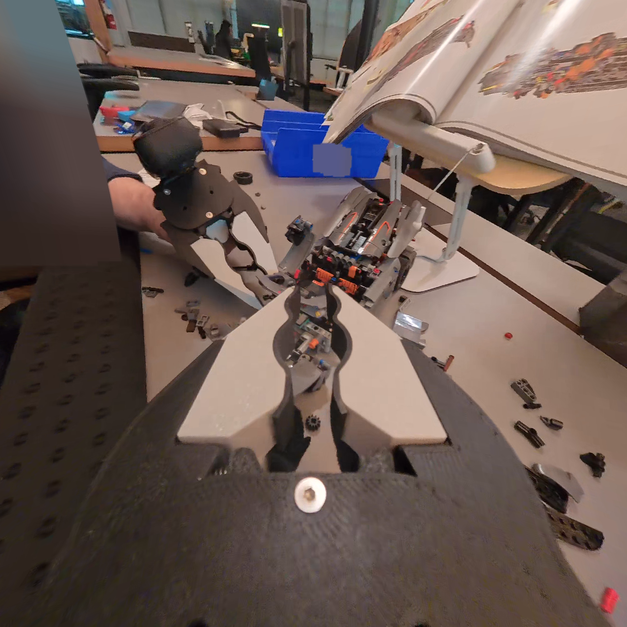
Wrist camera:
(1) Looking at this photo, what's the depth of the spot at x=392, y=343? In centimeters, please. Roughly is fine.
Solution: 9 centimeters
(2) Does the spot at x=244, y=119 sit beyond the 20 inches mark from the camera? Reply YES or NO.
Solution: YES
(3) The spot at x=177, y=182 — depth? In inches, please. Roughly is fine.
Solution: 10 inches
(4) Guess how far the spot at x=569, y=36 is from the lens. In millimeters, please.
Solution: 249 millimeters
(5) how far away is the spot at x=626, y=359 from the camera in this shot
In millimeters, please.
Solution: 312 millimeters
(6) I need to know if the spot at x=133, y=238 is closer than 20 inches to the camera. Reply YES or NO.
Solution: YES
